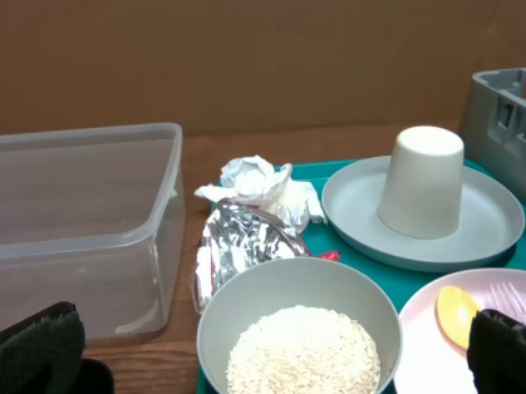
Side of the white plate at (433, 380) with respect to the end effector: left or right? Right
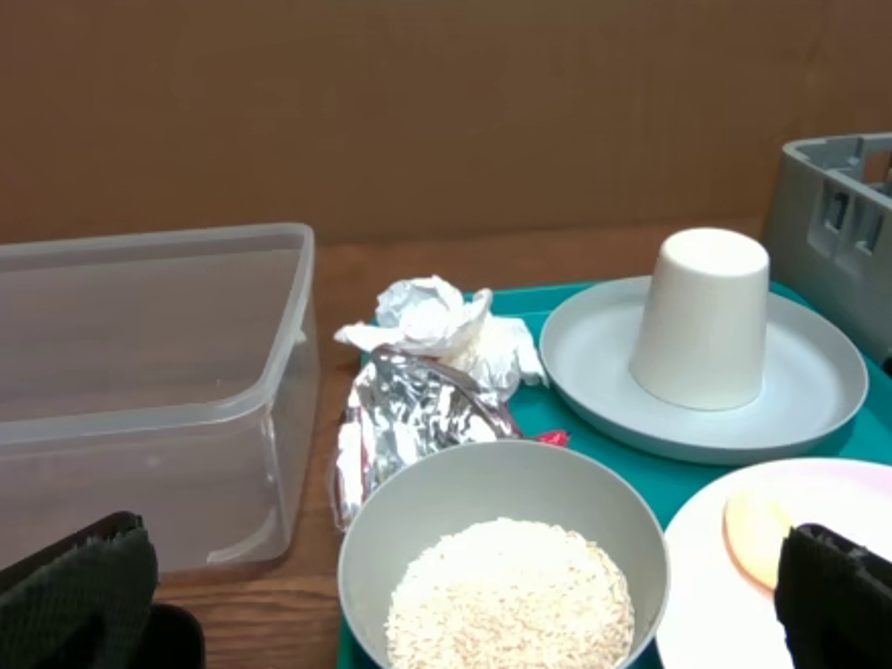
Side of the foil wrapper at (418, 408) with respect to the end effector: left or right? Left
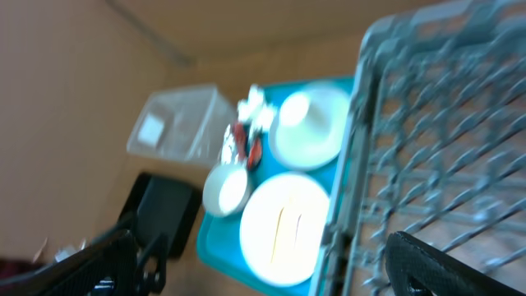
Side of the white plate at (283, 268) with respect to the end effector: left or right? Right
